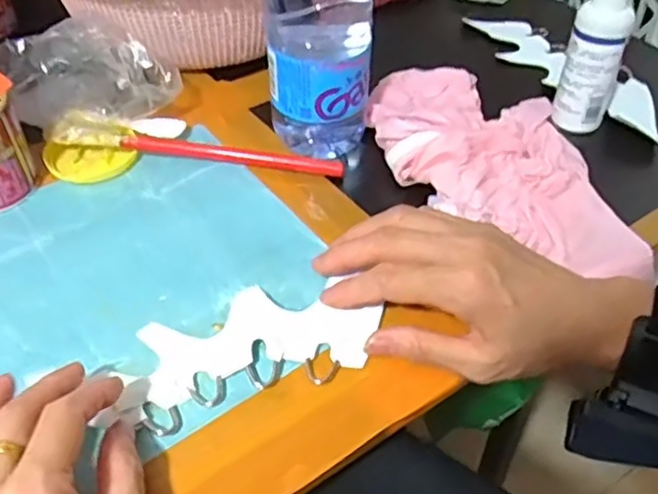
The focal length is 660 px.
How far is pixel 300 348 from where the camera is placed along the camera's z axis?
36.7 centimetres

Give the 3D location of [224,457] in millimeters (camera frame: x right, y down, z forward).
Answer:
(-52, 104, 326)

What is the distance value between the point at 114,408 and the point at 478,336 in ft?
0.628

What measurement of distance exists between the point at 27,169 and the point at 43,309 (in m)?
0.118

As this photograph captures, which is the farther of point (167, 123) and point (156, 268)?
point (167, 123)

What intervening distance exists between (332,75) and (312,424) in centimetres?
22.6

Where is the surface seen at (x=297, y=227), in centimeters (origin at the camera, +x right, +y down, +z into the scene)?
(-2.1, -1.3, 43.7)

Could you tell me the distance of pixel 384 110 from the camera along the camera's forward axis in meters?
0.494

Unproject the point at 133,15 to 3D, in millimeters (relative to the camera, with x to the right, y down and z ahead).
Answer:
(-161, -190, 536)

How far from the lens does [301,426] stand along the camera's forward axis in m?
0.335

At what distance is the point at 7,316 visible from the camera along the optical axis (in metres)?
0.386

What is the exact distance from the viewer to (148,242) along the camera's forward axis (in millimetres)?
431

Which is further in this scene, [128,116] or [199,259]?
[128,116]

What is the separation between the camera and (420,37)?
67.8 cm

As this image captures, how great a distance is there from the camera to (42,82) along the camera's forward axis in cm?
51.8

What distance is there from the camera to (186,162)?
1.587 feet

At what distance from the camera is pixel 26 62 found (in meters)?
0.507

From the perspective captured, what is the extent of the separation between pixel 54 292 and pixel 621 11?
1.373 feet

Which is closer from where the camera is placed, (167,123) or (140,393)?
(140,393)

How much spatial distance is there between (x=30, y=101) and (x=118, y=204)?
0.428 feet

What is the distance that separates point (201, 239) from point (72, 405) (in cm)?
17.2

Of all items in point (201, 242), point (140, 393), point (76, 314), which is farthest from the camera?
point (201, 242)

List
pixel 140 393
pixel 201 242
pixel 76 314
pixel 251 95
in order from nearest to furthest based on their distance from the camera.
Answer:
pixel 140 393
pixel 76 314
pixel 201 242
pixel 251 95
